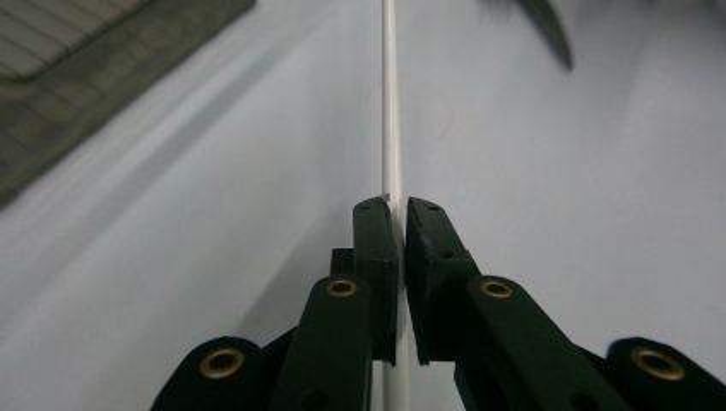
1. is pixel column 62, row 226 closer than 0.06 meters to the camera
no
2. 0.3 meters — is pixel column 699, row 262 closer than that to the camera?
yes
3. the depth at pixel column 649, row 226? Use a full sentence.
Pixel column 649, row 226 is at a depth of 0.153 meters.
